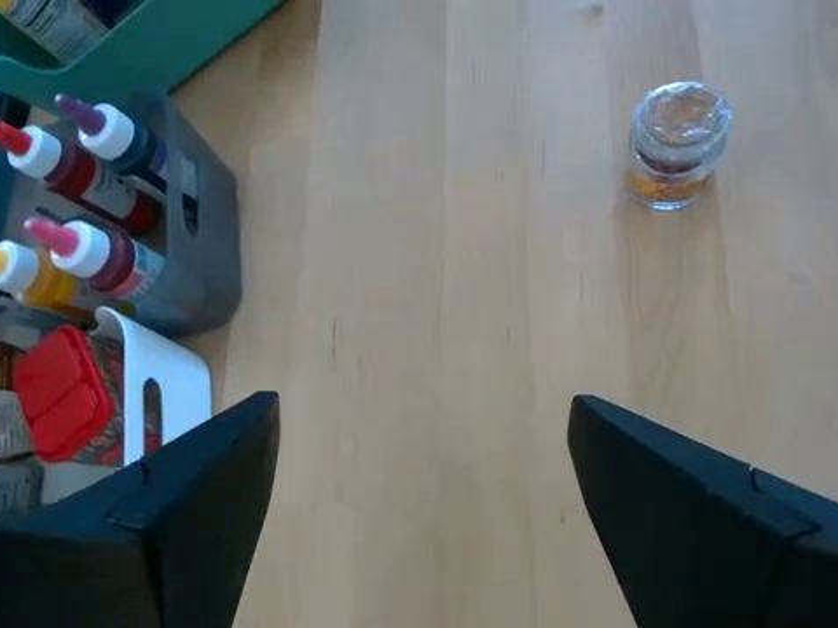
if the hand moves 79 mm straight ahead, does it still fall short of the little spice jar @ x=674, y=143
Write 1 for yes and 0 for no.
1

How much left-right adjustment before the fingers are lined up with the little spice jar @ x=674, y=143?
123 mm right

